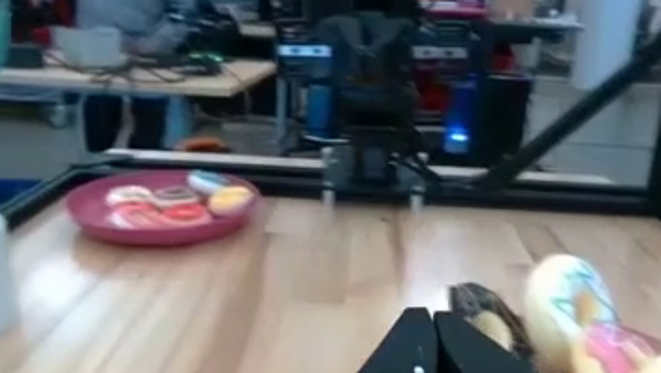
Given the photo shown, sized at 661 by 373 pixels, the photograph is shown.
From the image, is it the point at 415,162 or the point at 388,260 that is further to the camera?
the point at 415,162

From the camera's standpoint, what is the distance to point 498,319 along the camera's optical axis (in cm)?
38.3

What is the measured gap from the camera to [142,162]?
84.9 centimetres

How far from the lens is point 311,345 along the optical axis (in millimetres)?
442

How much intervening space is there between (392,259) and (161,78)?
1843mm

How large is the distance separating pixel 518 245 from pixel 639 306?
5.95 inches

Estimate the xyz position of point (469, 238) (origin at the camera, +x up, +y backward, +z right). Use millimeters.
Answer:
(-56, -650, 151)

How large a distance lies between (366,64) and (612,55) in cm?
451.3

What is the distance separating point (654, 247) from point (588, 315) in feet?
1.01

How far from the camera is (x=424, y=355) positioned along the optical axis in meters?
0.08

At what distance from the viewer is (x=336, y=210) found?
72.6 cm

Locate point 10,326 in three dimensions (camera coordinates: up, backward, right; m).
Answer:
(-0.105, -0.461, -0.236)

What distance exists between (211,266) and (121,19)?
2.22 metres

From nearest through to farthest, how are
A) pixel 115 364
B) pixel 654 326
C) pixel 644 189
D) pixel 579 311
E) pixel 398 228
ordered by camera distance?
1. pixel 579 311
2. pixel 115 364
3. pixel 654 326
4. pixel 398 228
5. pixel 644 189

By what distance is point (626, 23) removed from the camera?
4435 mm

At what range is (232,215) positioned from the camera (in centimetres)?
64.0

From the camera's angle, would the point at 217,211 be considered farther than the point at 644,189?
No

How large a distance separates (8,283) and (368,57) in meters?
0.34

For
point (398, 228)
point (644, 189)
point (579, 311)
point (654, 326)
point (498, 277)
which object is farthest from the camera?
point (644, 189)

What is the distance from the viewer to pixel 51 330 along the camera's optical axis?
0.46m

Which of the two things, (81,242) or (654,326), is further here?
(81,242)

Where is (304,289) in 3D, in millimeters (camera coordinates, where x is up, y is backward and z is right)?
(-90, -529, -22)

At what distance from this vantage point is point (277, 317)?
0.48 meters
